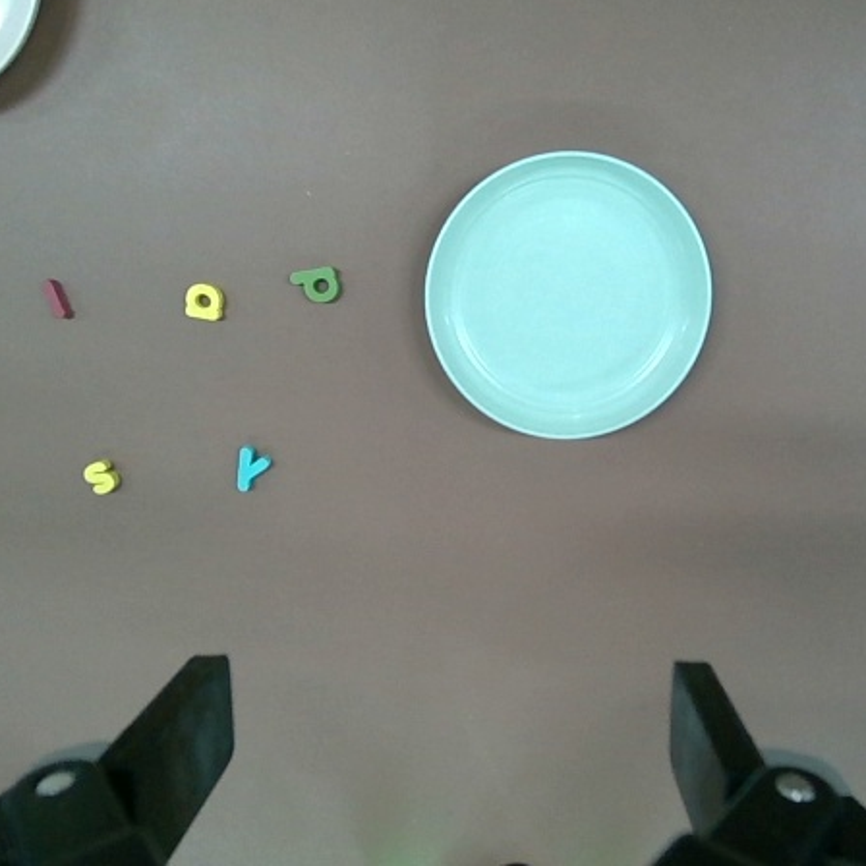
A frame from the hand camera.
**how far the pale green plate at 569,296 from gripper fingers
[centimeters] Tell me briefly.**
40.4cm.

